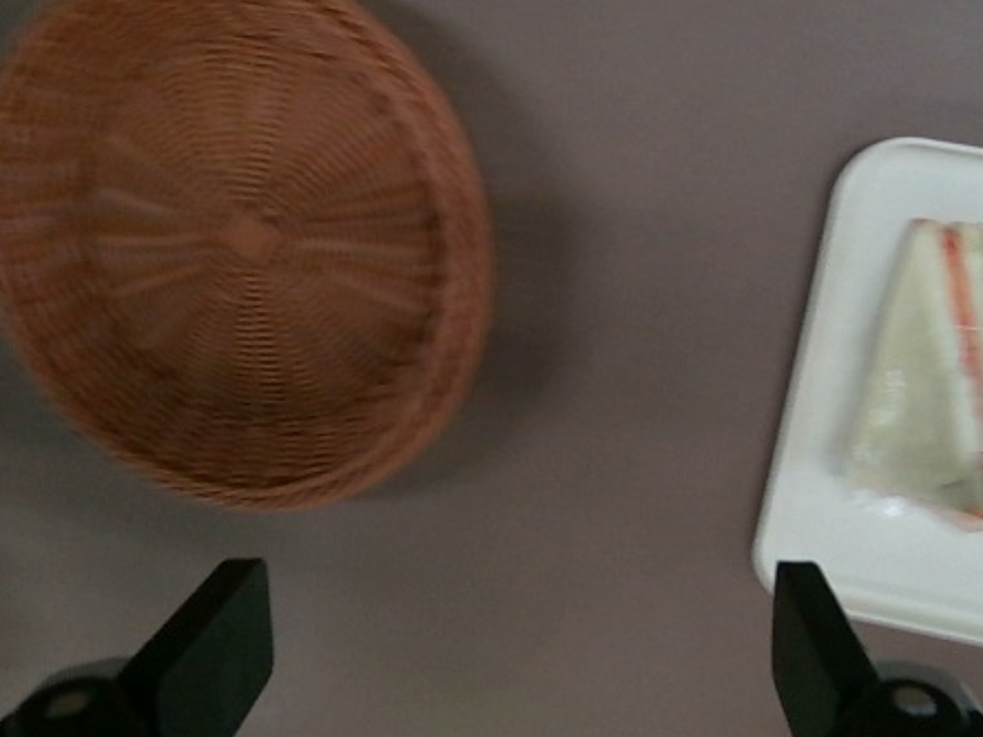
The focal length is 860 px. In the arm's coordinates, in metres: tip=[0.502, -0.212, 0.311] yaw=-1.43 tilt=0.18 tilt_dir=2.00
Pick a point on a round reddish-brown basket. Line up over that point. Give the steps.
Round reddish-brown basket: pixel (235, 242)
Going straight down, the gripper lands at: (664, 271)
Error right in the picture ≈ -0.241 m
Error up in the picture ≈ 0.015 m
Picture right, in the arm's axes = (cos(yaw), sin(yaw)) = (cos(-1.43), sin(-1.43)) = (0.140, -0.990)
Picture up, in the arm's axes = (-sin(yaw), cos(yaw)) = (0.990, 0.140)
Move = error right * picture right + error up * picture up = -0.241 * (0.140, -0.990) + 0.015 * (0.990, 0.140) = (-0.019, 0.241) m
Goal = tip + move = (0.502, -0.212) + (-0.019, 0.241) = (0.483, 0.029) m
Distance to move = sqrt((-0.019)^2 + 0.241^2) = 0.242 m
Lined up before the move (within 0.02 m)? 0.242 >= 0.02, so no
